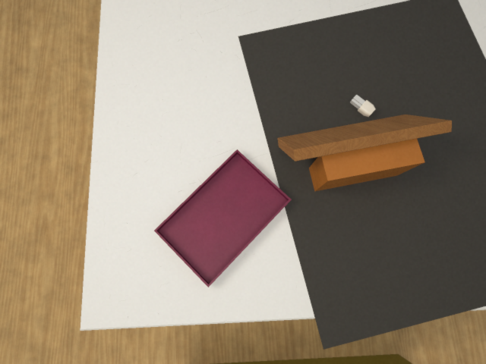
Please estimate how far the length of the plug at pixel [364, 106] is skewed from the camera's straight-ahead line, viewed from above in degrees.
around 47 deg
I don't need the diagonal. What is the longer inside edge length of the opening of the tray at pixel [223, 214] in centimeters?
around 14 cm
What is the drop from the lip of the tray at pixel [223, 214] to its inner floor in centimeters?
around 1 cm
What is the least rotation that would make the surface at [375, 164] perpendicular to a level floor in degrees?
around 90 deg
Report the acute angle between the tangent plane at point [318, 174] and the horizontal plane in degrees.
around 90 deg
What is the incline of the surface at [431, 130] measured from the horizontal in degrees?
around 30 deg
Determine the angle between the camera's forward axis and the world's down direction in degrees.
around 13 deg
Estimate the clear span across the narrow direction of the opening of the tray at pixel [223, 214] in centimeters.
around 9 cm
